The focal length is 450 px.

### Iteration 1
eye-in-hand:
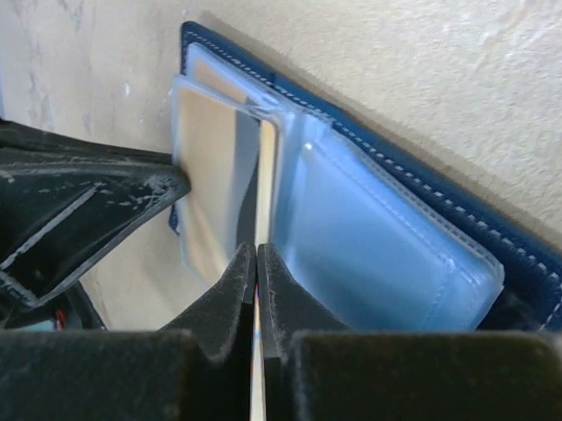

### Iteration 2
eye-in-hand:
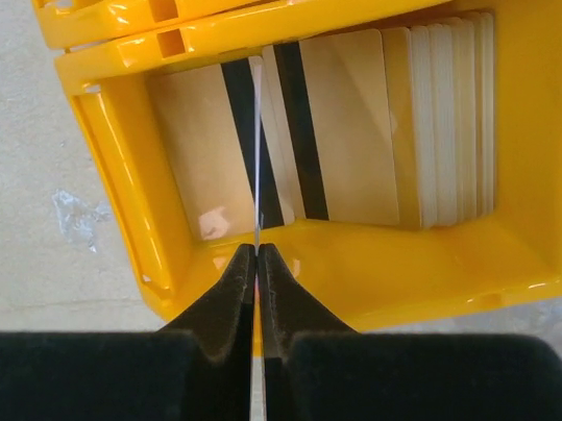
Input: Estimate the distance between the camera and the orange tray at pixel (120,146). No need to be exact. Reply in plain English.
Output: About 0.17 m.
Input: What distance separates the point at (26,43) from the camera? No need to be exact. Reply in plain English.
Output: 0.20 m, roughly.
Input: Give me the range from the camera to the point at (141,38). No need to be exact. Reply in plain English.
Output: Roughly 0.13 m.
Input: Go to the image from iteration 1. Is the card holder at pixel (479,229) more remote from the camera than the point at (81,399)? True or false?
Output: True.
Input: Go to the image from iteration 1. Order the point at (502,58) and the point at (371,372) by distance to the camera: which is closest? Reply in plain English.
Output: It's the point at (371,372).
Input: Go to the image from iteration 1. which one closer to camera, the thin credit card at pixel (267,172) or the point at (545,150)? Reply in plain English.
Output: The point at (545,150) is nearer the lens.
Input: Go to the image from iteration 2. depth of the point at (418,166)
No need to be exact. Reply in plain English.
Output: It's roughly 0.21 m from the lens.
